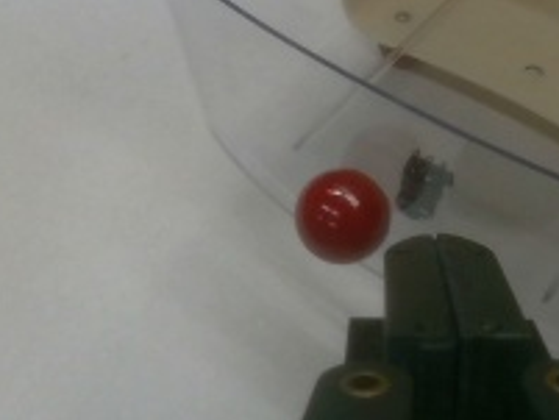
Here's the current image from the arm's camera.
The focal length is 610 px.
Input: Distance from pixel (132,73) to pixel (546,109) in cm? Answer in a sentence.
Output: Taking depth into account, pixel (546,109) and pixel (132,73) are 13.6 centimetres apart.
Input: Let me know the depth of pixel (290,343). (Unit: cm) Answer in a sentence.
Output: The distance between the camera and pixel (290,343) comes out to 15.7 centimetres.
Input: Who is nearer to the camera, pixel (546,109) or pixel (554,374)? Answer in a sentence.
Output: Comparing pixel (546,109) and pixel (554,374), the smaller distance from the camera belongs to pixel (554,374).
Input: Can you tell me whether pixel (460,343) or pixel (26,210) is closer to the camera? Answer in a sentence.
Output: Weighing pixel (460,343) against pixel (26,210) for camera distance, the nearer is pixel (460,343).
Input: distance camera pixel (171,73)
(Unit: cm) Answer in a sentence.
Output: Pixel (171,73) sits 21.6 centimetres from the camera.
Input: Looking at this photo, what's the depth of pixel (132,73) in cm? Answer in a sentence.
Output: The depth of pixel (132,73) is 21.7 centimetres.
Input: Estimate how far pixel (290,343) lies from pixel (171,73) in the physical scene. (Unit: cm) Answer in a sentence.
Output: Measured in 3D, the distance from pixel (171,73) to pixel (290,343) is 10.7 centimetres.
